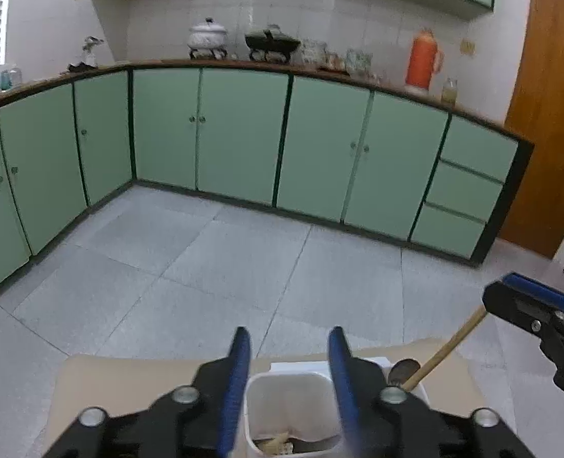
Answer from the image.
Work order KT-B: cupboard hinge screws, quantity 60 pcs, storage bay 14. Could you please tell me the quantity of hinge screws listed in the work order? The work order lists 60 pcs of hinge screws.
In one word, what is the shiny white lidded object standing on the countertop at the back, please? Pot
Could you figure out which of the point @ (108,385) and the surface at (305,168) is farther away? The surface at (305,168).
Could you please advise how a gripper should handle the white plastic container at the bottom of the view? Grip its walls gently and keep it upright so that nothing inside spills out.
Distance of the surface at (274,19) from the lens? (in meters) Approx. 1.65 m.
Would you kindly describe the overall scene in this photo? The photo shows a tiled room with a long run of pale green cupboards under a brown countertop, where pots and other kitchenware are standing. In the foreground, dark gripper parts surround a white container on a beige surface. A wooden stick and a dark round object are also visible near the container.
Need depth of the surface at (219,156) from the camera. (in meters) Approx. 1.62 m.
